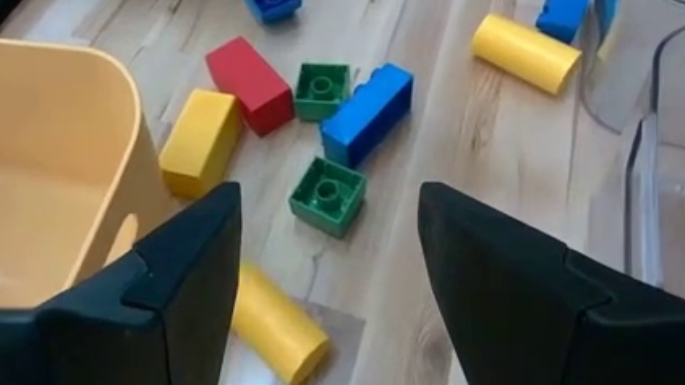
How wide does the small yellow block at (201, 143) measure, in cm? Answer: It measures about 3.9 centimeters.
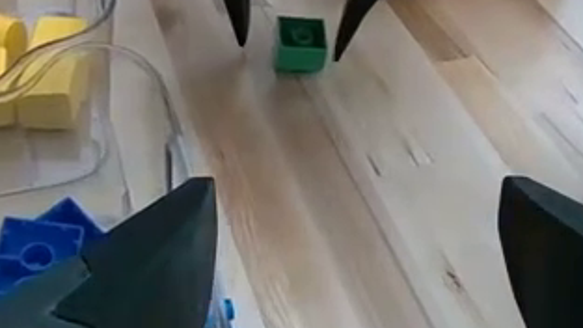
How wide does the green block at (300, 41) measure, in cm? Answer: It measures about 3.3 centimeters.
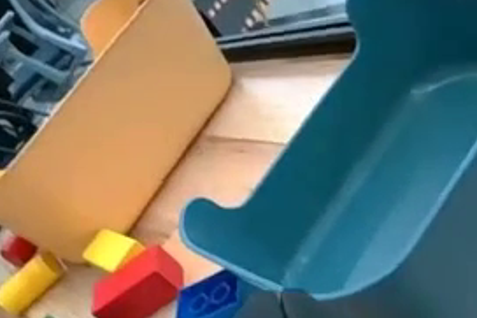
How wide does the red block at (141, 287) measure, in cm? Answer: It measures about 3.8 centimeters.
